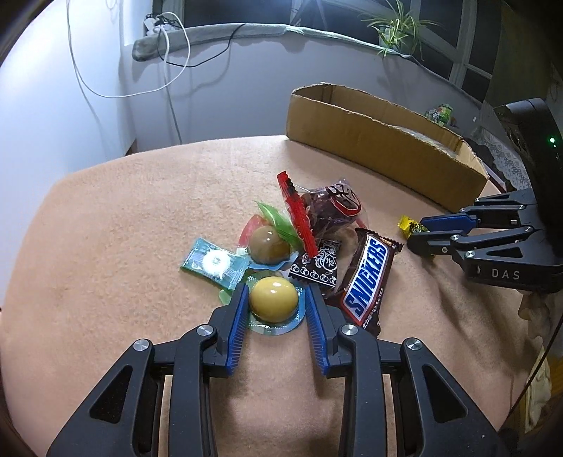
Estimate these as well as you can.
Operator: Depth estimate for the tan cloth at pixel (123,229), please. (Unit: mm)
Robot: 148 millimeters
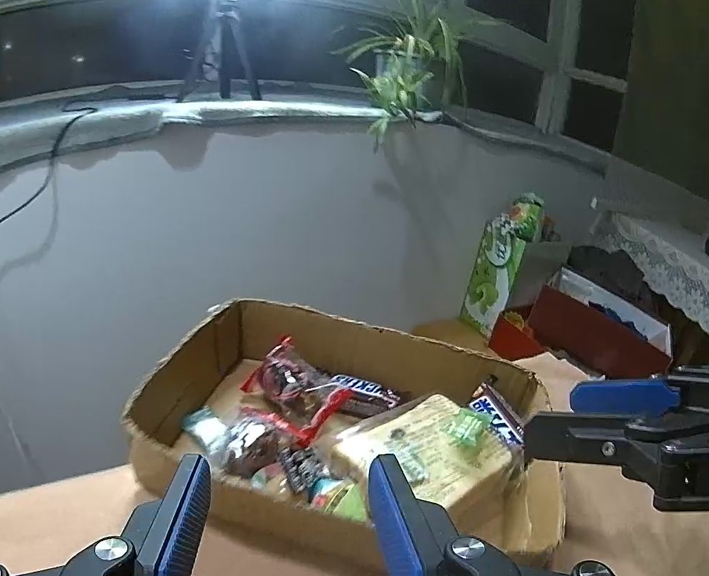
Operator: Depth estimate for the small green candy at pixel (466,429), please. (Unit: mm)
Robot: 269 millimeters
